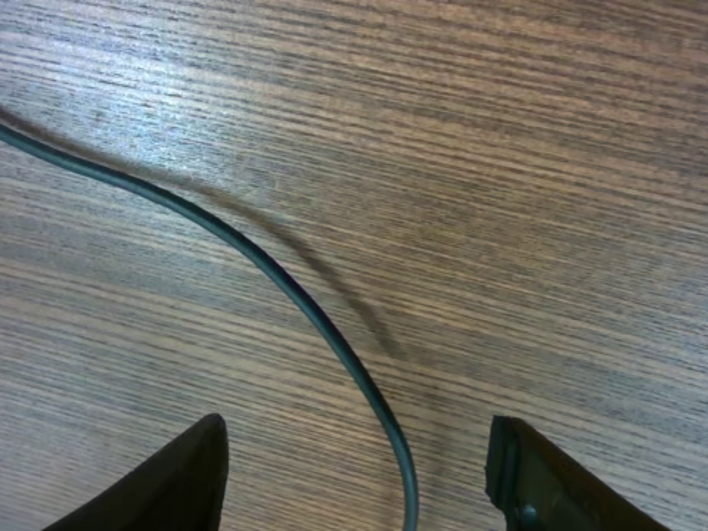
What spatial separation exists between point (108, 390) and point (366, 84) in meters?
0.123

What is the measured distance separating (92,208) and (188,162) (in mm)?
34

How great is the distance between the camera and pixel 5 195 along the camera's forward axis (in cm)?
14.6

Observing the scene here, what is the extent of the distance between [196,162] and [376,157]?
0.050m

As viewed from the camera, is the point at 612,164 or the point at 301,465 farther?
the point at 301,465

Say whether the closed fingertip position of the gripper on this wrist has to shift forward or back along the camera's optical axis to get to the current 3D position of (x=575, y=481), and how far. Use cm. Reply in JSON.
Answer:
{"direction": "back", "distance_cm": 2.9}

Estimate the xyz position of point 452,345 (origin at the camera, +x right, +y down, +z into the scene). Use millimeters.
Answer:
(27, 22, 132)

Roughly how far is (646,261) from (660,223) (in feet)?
0.033

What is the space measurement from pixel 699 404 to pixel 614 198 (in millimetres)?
61

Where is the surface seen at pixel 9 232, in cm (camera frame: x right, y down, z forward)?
(-10.6, -1.0, 14.8)

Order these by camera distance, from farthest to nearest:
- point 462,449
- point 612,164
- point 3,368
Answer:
point 3,368 → point 462,449 → point 612,164

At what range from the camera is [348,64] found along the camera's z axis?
122 mm

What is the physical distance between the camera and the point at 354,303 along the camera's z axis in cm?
13.4

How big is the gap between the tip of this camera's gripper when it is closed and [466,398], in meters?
0.050

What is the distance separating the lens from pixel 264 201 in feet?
0.436

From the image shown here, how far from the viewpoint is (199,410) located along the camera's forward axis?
14.9cm

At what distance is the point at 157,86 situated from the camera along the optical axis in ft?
0.432

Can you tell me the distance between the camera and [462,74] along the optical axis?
118 millimetres

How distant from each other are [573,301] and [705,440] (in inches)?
2.08

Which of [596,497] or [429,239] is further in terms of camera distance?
[429,239]

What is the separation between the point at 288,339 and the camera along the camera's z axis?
140mm

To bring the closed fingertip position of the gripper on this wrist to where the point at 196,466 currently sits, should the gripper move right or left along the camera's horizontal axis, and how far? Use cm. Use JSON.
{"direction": "left", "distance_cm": 2.7}

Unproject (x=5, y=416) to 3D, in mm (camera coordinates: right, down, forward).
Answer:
(-117, 51, 162)

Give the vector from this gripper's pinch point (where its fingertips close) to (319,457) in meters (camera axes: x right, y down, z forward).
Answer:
(-0.013, 0.024, 0.051)

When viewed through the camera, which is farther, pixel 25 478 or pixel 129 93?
pixel 25 478

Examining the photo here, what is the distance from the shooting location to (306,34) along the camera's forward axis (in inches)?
4.82

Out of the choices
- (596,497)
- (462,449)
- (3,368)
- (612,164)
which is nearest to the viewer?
(596,497)
